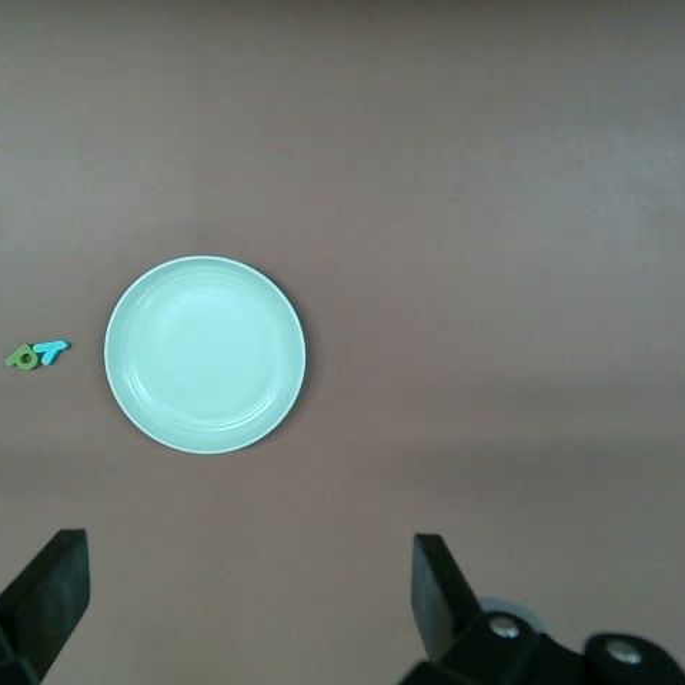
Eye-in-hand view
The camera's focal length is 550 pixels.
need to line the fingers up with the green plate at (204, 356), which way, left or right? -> Left
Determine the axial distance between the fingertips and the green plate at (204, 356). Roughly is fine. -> 404 millimeters
